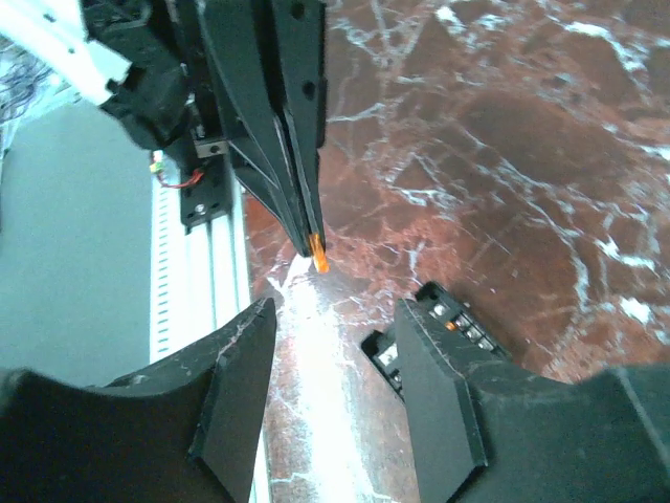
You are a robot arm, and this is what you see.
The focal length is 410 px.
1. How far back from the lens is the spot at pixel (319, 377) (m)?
Roughly 0.374 metres
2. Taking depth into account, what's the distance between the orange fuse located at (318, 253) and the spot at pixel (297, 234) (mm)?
Roughly 14 millimetres
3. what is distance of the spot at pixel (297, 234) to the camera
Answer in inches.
Roughly 8.2 inches
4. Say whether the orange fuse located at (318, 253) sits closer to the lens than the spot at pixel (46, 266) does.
Yes
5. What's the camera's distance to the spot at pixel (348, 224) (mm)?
Roughly 424 millimetres
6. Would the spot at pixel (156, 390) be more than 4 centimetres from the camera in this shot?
Yes
